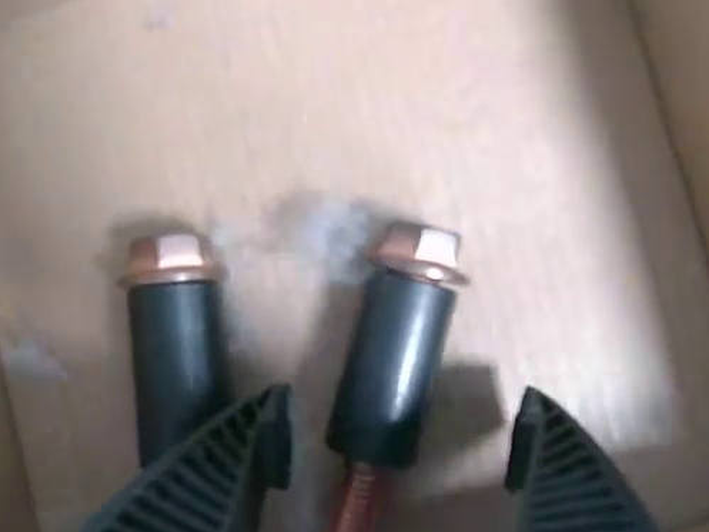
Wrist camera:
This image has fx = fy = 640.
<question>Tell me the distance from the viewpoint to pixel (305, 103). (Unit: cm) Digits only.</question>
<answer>16.8</answer>
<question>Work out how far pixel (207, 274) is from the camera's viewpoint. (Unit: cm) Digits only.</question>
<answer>14.9</answer>
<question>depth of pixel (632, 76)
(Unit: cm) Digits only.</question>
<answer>16.5</answer>
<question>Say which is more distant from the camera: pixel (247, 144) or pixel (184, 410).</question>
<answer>pixel (247, 144)</answer>
